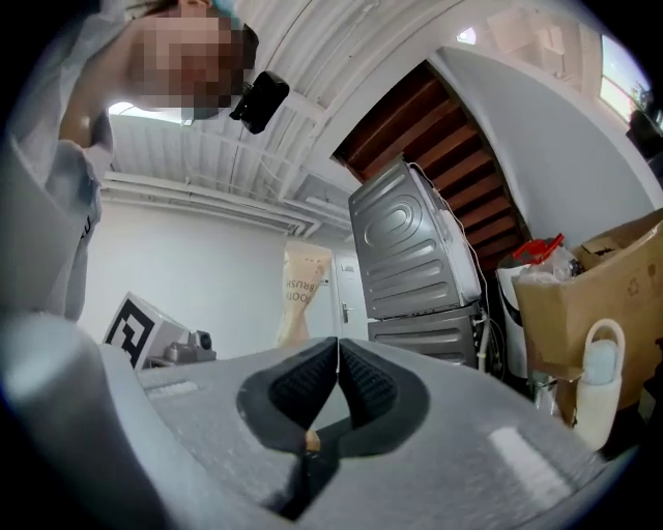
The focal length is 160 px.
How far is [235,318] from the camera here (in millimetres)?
1571

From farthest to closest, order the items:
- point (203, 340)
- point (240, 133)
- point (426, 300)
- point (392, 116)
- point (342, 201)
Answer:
point (342, 201) > point (240, 133) > point (392, 116) > point (426, 300) > point (203, 340)

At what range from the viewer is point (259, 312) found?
1.762 metres

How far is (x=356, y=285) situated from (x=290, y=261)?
280.1cm

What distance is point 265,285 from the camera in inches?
75.97

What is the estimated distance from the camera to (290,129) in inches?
50.35

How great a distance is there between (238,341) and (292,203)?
1771 millimetres

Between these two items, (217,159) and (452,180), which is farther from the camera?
(217,159)

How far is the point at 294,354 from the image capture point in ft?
0.247

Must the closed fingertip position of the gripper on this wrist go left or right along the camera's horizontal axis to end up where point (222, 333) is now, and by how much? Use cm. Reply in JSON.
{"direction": "left", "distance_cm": 126.3}

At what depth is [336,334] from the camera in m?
2.250

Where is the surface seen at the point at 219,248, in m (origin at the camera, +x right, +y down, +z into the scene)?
(-1.482, -0.124, 1.711)

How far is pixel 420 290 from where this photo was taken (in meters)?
0.612

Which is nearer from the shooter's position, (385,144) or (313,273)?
(313,273)

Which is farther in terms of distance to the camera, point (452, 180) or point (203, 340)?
point (452, 180)

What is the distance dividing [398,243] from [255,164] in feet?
6.038

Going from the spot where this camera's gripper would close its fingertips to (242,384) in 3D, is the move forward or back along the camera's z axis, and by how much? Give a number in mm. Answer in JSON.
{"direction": "back", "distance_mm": 61}

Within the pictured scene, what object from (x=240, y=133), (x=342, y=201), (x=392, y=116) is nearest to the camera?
(x=392, y=116)

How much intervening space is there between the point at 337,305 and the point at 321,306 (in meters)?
0.282

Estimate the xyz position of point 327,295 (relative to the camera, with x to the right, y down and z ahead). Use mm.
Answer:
(-135, 585, 2443)

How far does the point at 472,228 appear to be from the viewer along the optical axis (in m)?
1.540

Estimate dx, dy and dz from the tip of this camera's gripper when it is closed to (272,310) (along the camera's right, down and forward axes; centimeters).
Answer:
(-80.4, 60.5, 176.6)

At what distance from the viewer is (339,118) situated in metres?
1.065

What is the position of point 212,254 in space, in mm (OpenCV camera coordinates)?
(-1528, -57, 1648)

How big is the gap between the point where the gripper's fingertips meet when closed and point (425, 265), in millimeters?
632

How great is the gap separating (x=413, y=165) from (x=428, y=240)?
50.1 cm

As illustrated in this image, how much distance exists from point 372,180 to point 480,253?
1940 millimetres
